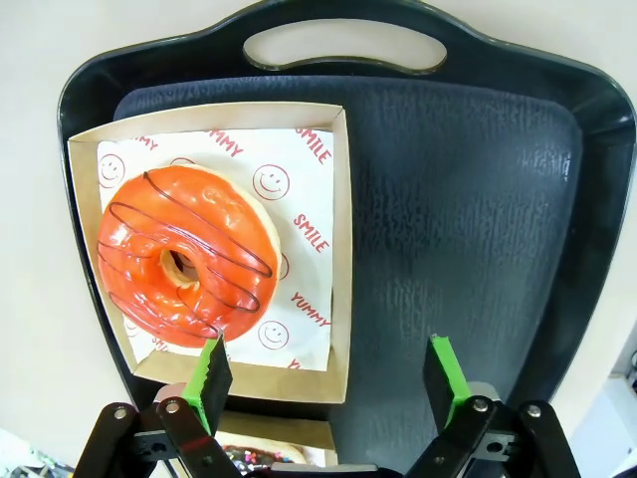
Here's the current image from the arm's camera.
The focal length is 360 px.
In camera coordinates, pixel (492, 363) has a depth of 8.0 in.
From the viewpoint of this photo, the paper-lined cardboard box @ (340, 248) is 6.6 in away.
Comparing pixel (576, 83) with pixel (318, 300), the object at greater depth is pixel (318, 300).
The z-distance from the camera to pixel (602, 44) is 4.8 in.
Along the camera's viewing axis, pixel (490, 191) is 6.4 in out.
The paper-lined cardboard box @ (340, 248) lies at a distance from pixel (492, 363) of about 5.0 in.
Pixel (216, 314) has a depth from the camera of 6.1 in.
Pixel (576, 83) lies at a distance from pixel (605, 235) of about 3.0 in.
